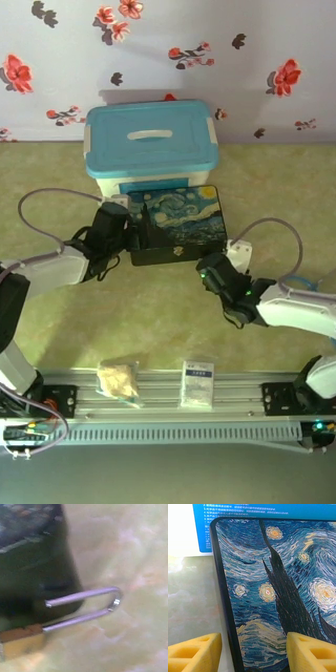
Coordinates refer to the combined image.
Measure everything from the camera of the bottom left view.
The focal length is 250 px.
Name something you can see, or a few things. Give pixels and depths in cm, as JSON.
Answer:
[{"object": "thin silver shackle", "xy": [103, 605], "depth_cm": 16.7}, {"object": "padlock", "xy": [20, 641], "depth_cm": 13.2}]

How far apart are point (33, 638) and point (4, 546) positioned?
0.06 metres

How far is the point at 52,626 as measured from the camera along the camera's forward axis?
161 mm

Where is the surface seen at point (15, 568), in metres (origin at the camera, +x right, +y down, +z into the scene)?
(-0.029, -0.008, 0.105)

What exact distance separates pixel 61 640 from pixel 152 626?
0.06 m

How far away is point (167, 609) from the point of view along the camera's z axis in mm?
160

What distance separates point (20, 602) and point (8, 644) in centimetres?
2.4

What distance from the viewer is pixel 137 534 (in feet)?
0.62

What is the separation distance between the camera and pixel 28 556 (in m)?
0.10

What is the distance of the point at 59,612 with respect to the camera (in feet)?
0.52

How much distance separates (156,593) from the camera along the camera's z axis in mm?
166

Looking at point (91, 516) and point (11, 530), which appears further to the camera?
point (91, 516)

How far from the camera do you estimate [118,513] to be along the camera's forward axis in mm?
199

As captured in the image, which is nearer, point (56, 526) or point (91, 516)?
point (56, 526)

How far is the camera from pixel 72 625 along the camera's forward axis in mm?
164

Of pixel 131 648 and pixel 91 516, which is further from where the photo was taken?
pixel 91 516

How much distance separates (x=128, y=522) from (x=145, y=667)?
10.9 cm

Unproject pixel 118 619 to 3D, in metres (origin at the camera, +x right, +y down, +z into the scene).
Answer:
(0.023, 0.021, 0.161)
